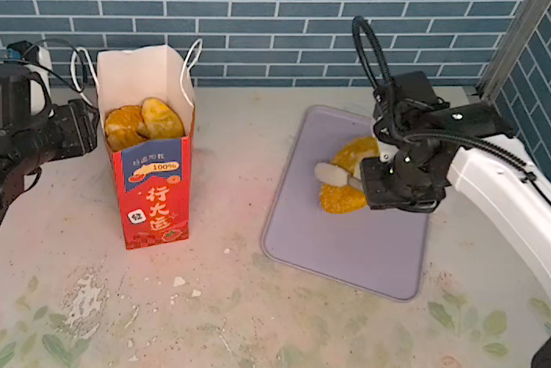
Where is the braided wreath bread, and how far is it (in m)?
(121, 132), 0.965 m
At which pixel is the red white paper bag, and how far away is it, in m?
(144, 98), 1.025 m
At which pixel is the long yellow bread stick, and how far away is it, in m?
(158, 120), 0.987 m
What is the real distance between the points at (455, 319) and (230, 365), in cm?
36.9
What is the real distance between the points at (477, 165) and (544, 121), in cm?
66.9
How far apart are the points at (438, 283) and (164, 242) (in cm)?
46.5
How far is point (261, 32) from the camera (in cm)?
117.2
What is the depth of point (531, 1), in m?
1.092
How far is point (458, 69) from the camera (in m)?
1.249
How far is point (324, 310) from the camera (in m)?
0.930
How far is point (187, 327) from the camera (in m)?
0.910
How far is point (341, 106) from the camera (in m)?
1.225
